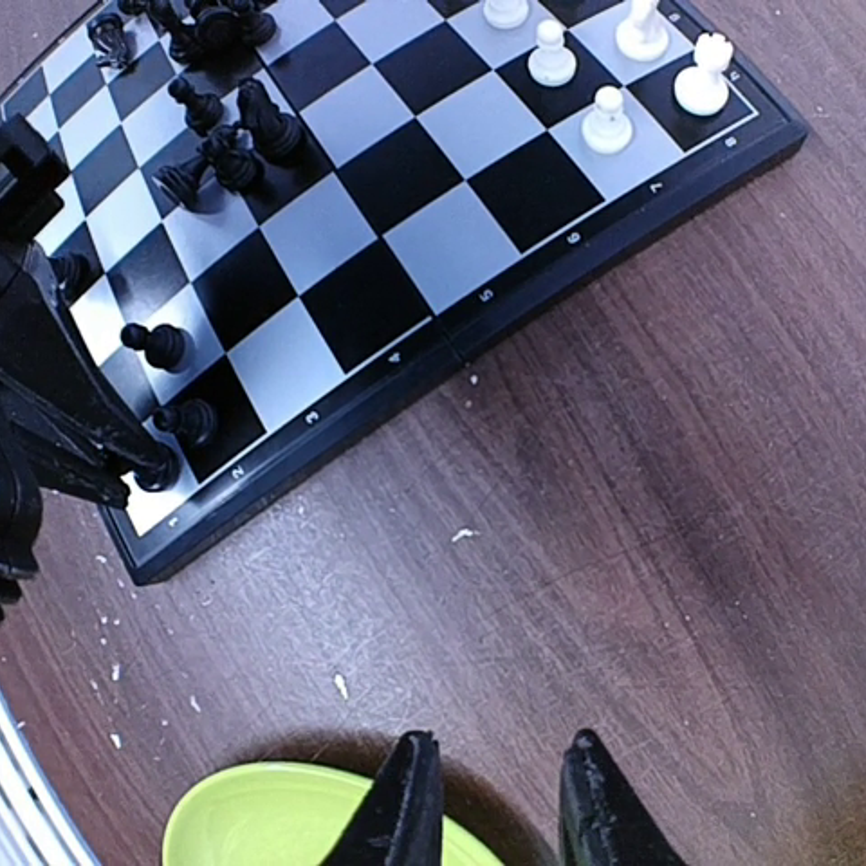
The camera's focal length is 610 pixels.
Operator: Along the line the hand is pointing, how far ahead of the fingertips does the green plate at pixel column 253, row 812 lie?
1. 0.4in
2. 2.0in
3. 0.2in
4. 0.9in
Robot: 2.
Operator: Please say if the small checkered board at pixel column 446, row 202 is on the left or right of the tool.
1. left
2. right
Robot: 1.
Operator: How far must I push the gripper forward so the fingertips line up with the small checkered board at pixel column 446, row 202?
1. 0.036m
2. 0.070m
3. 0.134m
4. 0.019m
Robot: 3.
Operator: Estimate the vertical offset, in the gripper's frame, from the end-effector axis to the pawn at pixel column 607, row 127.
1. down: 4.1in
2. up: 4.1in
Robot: 2.
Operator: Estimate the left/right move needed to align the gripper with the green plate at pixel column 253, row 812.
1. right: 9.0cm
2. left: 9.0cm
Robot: 2.
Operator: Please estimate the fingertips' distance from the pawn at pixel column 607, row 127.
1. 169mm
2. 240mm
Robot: 1.
